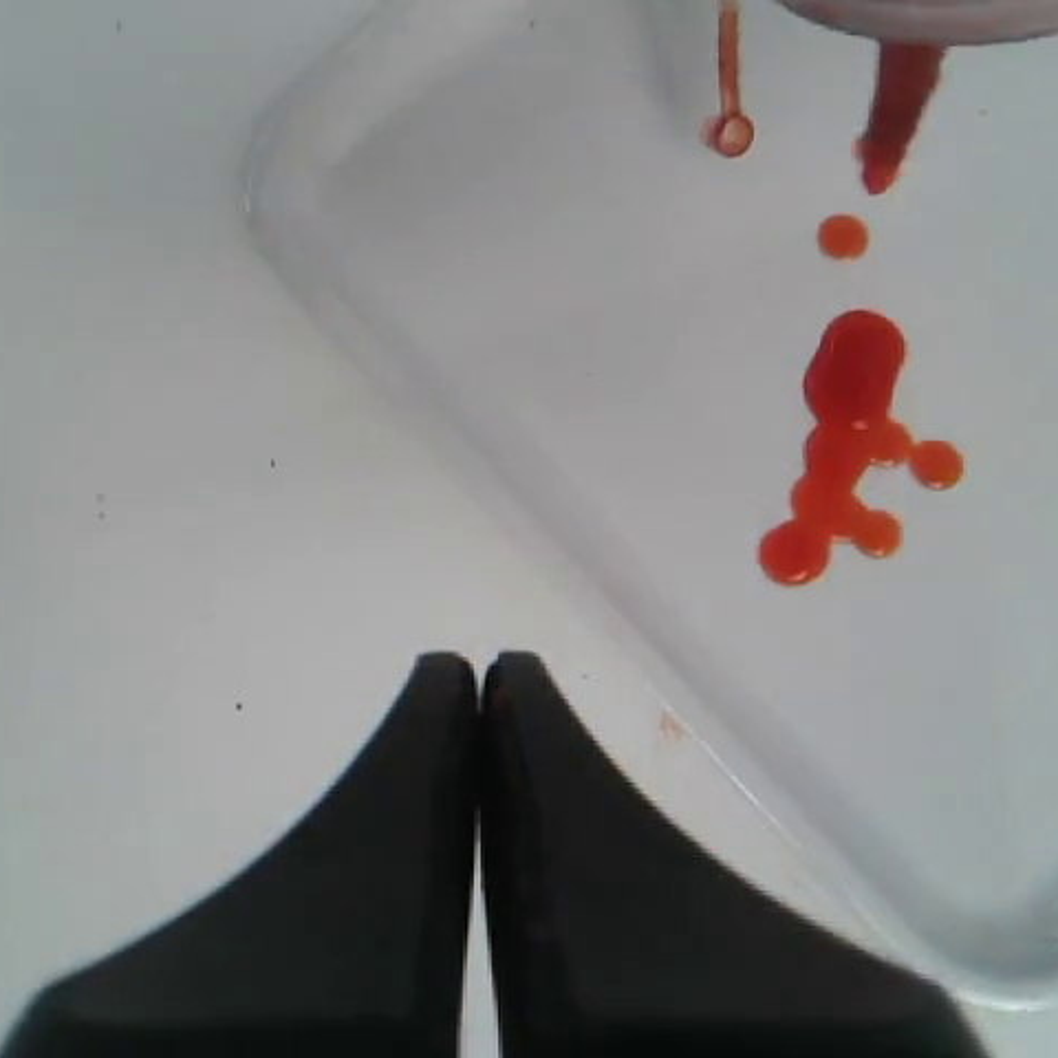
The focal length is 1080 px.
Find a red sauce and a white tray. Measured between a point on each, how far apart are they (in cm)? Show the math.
Red sauce: at (849, 430), depth: about 24.2 cm
White tray: at (486, 289), depth: about 25.8 cm
Gap in the image plane: about 8.7 cm
Depth gap = 25.8 - 24.2 = 1.6 cm
Total distance = sqrt(gap in the image plane^2 + depth gap^2) = sqrt(8.7^2 + 1.6^2) = 8.8 cm
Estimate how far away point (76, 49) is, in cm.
28.2
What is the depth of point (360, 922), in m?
0.065
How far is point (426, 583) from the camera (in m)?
0.248
